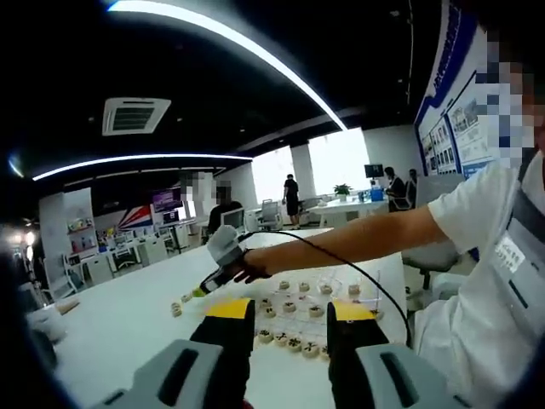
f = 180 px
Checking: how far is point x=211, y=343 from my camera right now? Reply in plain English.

Point x=211, y=343 sits 61 millimeters from the camera.

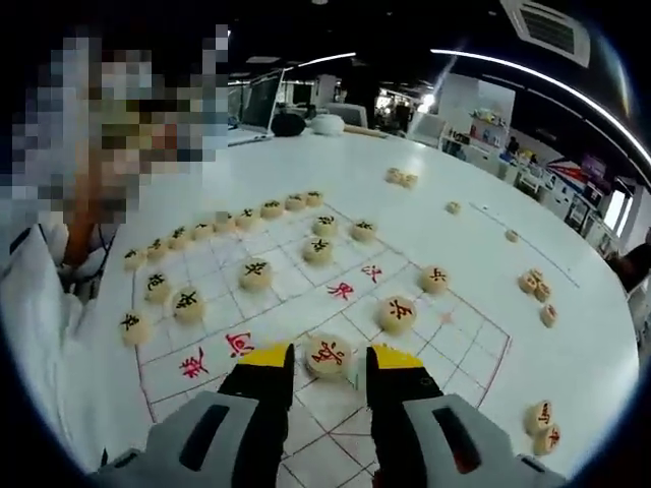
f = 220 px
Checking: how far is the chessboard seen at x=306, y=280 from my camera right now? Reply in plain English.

The chessboard seen at x=306, y=280 sits 174 millimeters from the camera.

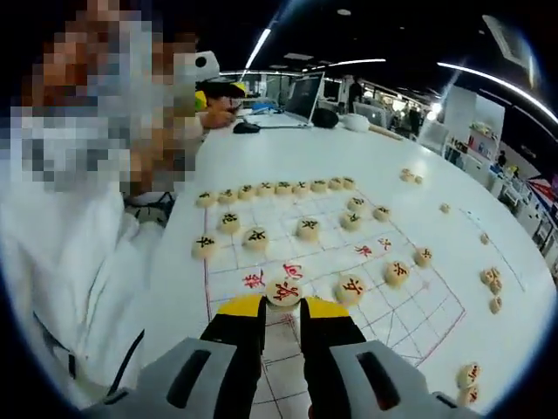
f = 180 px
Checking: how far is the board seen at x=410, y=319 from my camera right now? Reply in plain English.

The board seen at x=410, y=319 sits 119 millimeters from the camera.

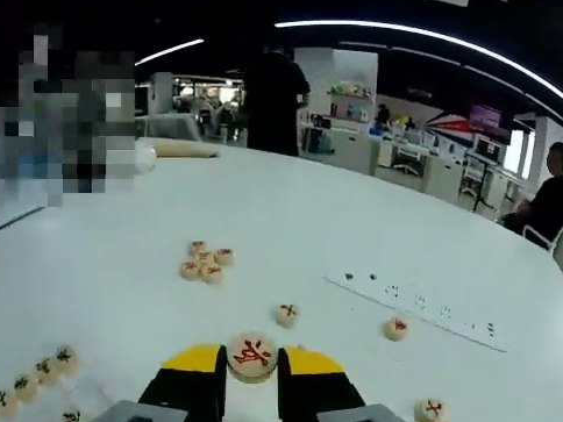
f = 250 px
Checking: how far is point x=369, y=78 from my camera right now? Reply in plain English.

Point x=369, y=78 sits 3280 millimeters from the camera.

